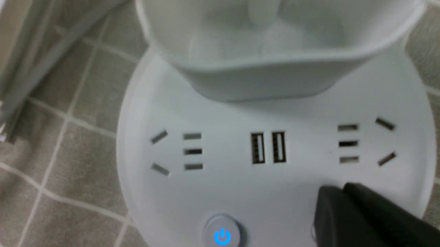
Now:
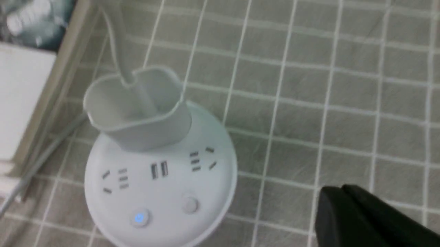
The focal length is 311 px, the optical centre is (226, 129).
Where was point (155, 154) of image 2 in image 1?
[261, 113]
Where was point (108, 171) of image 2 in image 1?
[163, 131]
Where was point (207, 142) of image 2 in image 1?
[382, 108]
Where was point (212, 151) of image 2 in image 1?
[391, 127]
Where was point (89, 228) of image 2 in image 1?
[122, 211]
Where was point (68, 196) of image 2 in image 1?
[87, 150]
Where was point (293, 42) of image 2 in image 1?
out of view
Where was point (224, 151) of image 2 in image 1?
[416, 133]
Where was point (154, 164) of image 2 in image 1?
[259, 134]
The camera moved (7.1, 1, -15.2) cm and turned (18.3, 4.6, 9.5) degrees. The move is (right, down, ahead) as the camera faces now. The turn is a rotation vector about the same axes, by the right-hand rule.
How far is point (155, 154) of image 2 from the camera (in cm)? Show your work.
Match in image 1: (261, 113)
Lens distortion: small
Corrected for the turn = (261, 113) rotated by (-18.3, -4.6, -9.5) degrees = (242, 210)
Parallax in x = 242 - 155 = 87 px
Pixels from centre = 242 - 226 = 16 px
Depth = (focal length * move right - pixels from centre * move ahead) / parallax = (311 * 7.1 - 16 * (-15.2)) / 87 = (2208.1 - (-243.2)) / 87 = 2451.3 / 87 = 28.2 cm
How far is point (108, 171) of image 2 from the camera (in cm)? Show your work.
Match in image 1: (163, 131)
Lens distortion: small
Corrected for the turn = (163, 131) rotated by (-18.3, -4.6, -9.5) degrees = (142, 249)
Parallax in y = 249 - 171 = 78 px
Pixels from centre = 249 - 129 = 120 px
Depth = (focal length * move down - pixels from centre * move ahead) / parallax = (311 * 1 - 120 * (-15.2)) / 78 = (311 - (-1824)) / 78 = 2135 / 78 = 27.4 cm
